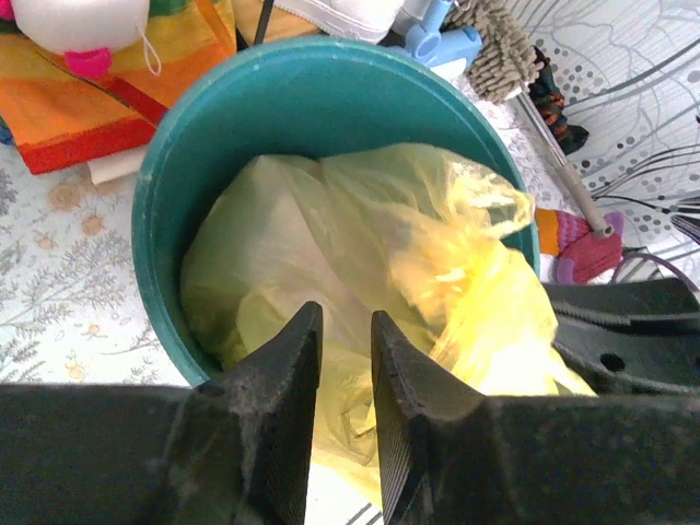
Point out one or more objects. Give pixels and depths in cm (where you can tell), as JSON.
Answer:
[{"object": "bag", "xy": [361, 241]}, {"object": "bin", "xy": [273, 98], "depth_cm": 27.8}]

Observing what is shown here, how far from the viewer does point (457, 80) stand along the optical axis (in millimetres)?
661

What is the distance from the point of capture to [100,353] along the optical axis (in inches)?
16.43

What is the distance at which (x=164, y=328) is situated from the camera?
0.633 ft

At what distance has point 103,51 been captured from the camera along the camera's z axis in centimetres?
40.4

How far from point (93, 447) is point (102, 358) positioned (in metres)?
0.454

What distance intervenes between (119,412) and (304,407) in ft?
0.218

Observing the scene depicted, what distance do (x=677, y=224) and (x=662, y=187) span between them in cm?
6.8

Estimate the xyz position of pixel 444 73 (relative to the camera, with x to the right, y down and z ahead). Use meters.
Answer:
(0.138, -0.285, 0.618)

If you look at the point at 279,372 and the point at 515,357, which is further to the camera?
the point at 515,357

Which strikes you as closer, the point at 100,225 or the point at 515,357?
the point at 515,357

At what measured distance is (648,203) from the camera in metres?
0.717

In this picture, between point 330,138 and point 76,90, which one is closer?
point 330,138

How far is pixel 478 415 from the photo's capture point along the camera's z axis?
0.037 m

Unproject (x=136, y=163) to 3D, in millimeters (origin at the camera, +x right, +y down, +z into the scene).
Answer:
(-222, -109, 438)

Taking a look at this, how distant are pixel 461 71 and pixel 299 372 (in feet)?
2.148

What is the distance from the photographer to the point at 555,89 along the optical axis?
2.370 ft

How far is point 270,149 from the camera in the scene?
325 mm
